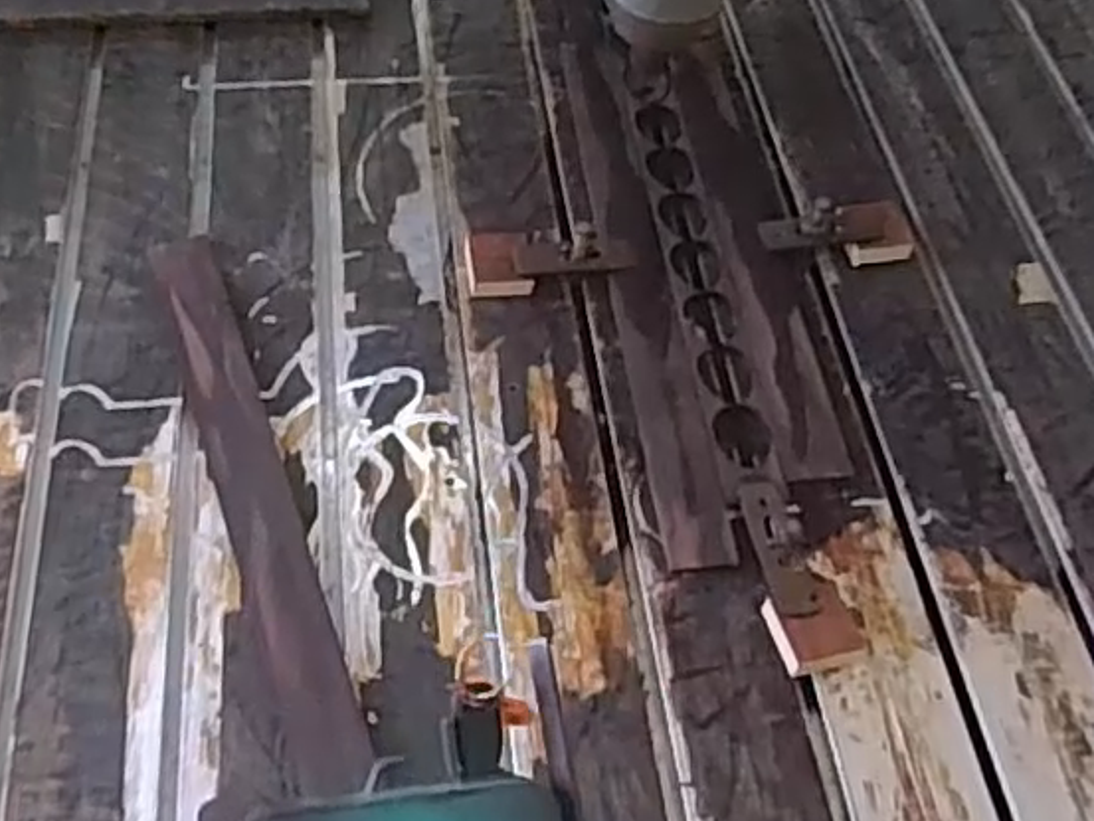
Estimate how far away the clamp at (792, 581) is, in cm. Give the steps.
Edge pixels: (742, 482), (836, 668)
Physical size ≈ 13.9 cm
Size in pixels = √((836 - 742)² + (668 - 482)²) = 208 px
Focal length ≈ 1140 px
Distance = focal length × physical size / size in pixels = 1140 × 13.9 / 208 = 76.2 cm
